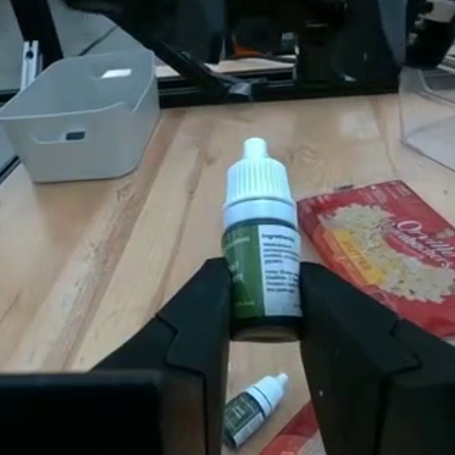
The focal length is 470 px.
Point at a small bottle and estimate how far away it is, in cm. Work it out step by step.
Pixel: (259, 209)
Edge pixels: (222, 242), (298, 239)
Span in pixels = √((298 − 222)² + (242 − 239)²) = 76 px
Real span ≈ 1.8 cm
Depth = focal length × real span ÷ span in pixels = 470 × 1.8 ÷ 76 = 11.1 cm
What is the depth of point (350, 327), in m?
0.07
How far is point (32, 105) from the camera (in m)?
0.53
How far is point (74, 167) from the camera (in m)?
0.49
